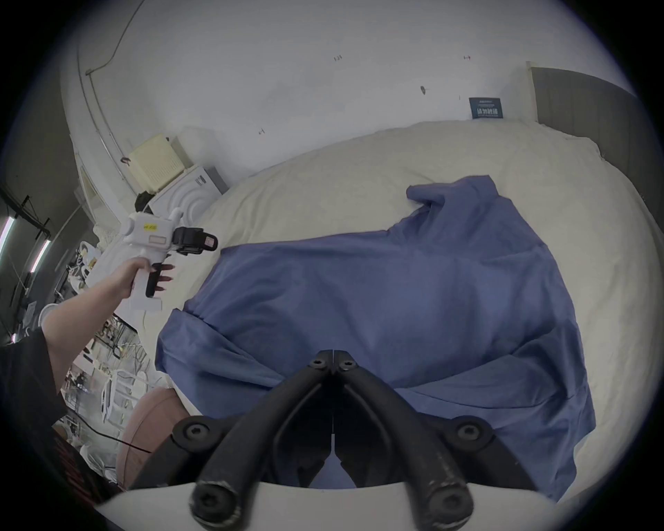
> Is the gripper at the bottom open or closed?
Closed or nearly closed
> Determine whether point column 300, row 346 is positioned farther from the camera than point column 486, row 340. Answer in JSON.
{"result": true}
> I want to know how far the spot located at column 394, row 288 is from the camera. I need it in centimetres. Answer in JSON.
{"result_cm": 21.1}
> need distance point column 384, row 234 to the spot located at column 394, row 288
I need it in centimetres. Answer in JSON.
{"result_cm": 9.7}
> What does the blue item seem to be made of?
It seems to be made of soft woven fabric.
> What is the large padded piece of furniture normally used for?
Sleeping or resting
